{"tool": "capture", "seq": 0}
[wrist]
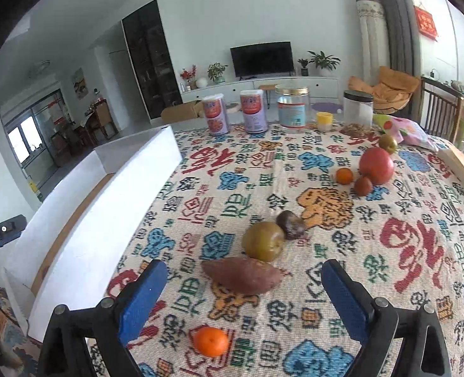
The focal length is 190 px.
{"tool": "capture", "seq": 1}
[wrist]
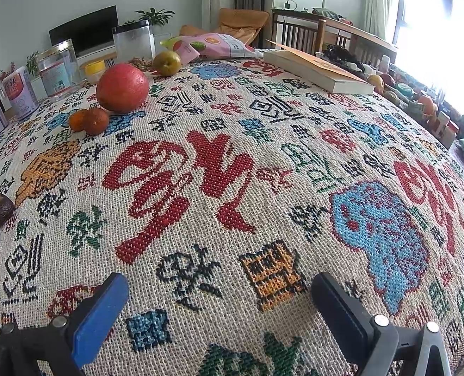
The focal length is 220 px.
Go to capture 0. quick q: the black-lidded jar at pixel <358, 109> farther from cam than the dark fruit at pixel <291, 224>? Yes.
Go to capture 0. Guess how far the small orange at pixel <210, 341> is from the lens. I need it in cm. I'd estimate 13.1 cm.
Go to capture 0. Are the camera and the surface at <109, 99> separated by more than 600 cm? No.
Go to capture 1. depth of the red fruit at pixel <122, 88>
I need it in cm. The red fruit at pixel <122, 88> sits about 20.3 cm away.
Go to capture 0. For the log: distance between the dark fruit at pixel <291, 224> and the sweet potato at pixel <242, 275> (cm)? It's about 8.7 cm.
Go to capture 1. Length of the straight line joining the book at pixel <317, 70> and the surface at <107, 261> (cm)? I get 39.0 cm.
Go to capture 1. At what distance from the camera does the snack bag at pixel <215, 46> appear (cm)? About 38.0 cm from the camera.
